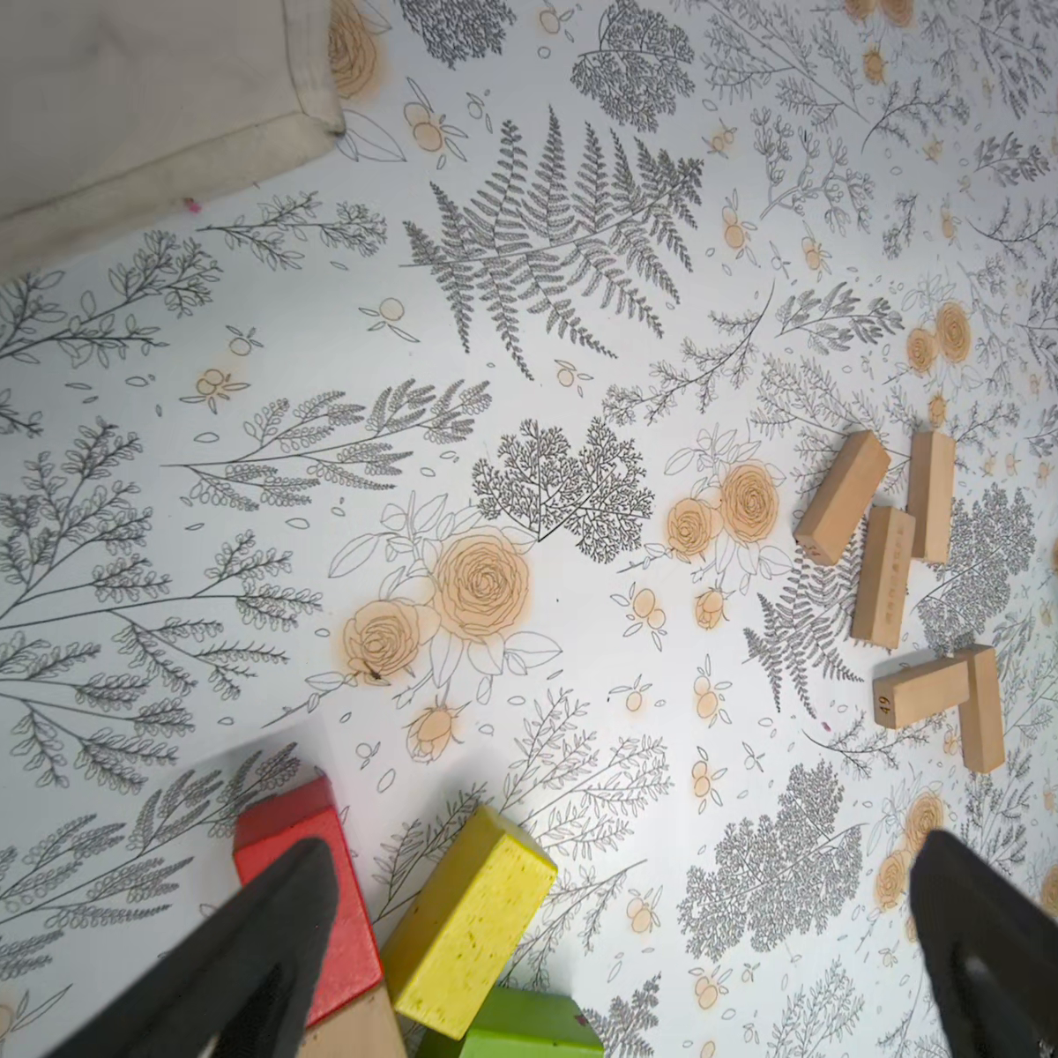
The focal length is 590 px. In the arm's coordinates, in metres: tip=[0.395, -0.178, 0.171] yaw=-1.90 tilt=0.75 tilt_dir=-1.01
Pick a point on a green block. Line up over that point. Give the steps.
Green block: pixel (526, 1023)
Spot straight below the gripper: (411, 699)
Gap right in the image ≈ 0.041 m
Gap up in the image ≈ -0.114 m
Image right, in the arm's axes = (cos(yaw), sin(yaw)) = (cos(-1.90), sin(-1.90)) = (-0.323, -0.946)
Image up, in the arm's axes = (-sin(yaw), cos(yaw)) = (0.946, -0.323)
Move = gap right · image right + gap up · image up = 0.041 · (-0.323, -0.946) + (-0.114) · (0.946, -0.323) = (-0.121, -0.002) m
Target = tip + move = (0.395, -0.178) + (-0.121, -0.002) = (0.274, -0.180) m
Distance to move = √((-0.121)² + (-0.002)²) = 0.121 m
Lined up to begin with (within 0.02 m)? 0.121 ≥ 0.02, so no
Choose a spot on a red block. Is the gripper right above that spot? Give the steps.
Red block: pixel (291, 817)
Spot straight below the gripper: (411, 699)
Gap right in the image ≈ -0.040 m
Gap up in the image ≈ -0.027 m
Image right, in the arm's axes = (cos(yaw), sin(yaw)) = (cos(-1.90), sin(-1.90)) = (-0.323, -0.946)
Image up, in the arm's axes = (-sin(yaw), cos(yaw)) = (0.946, -0.323)
Move = gap right · image right + gap up · image up = -0.040 · (-0.323, -0.946) + (-0.027) · (0.946, -0.323) = (-0.013, 0.047) m
Target = tip + move = (0.395, -0.178) + (-0.013, 0.047) = (0.382, -0.131) m
Distance to move = √((-0.013)² + 0.047²) = 0.049 m
Lined up (within 0.02 m)? 0.049 ≥ 0.02, so no
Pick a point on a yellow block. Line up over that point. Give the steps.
Yellow block: pixel (456, 938)
Spot straight below the gripper: (411, 699)
Gap right in the image ≈ 0.011 m
Gap up in the image ≈ -0.072 m
Image right, in the arm's axes = (cos(yaw), sin(yaw)) = (cos(-1.90), sin(-1.90)) = (-0.323, -0.946)
Image up, in the arm's axes = (-sin(yaw), cos(yaw)) = (0.946, -0.323)
Move = gap right · image right + gap up · image up = 0.011 · (-0.323, -0.946) + (-0.072) · (0.946, -0.323) = (-0.072, 0.013) m
Target = tip + move = (0.395, -0.178) + (-0.072, 0.013) = (0.323, -0.165) m
Distance to move = √((-0.072)² + 0.013²) = 0.073 m
Lined up to begin with (within 0.02 m)? 0.073 ≥ 0.02, so no
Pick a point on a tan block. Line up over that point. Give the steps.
Tan block: pixel (838, 509)
Spot straight below the gripper: (411, 699)
Gap right in the image ≈ 0.217 m
Gap up in the image ≈ 0.077 m
Image right, in the arm's axes = (cos(yaw), sin(yaw)) = (cos(-1.90), sin(-1.90)) = (-0.323, -0.946)
Image up, in the arm's axes = (-sin(yaw), cos(yaw)) = (0.946, -0.323)
Move = gap right · image right + gap up · image up = 0.217 · (-0.323, -0.946) + 0.077 · (0.946, -0.323) = (0.003, -0.230) m
Target = tip + move = (0.395, -0.178) + (0.003, -0.230) = (0.398, -0.408) m
Distance to move = √(0.003² + (-0.230)²) = 0.230 m
Lined up to begin with (within 0.02 m)? 0.230 ≥ 0.02, so no
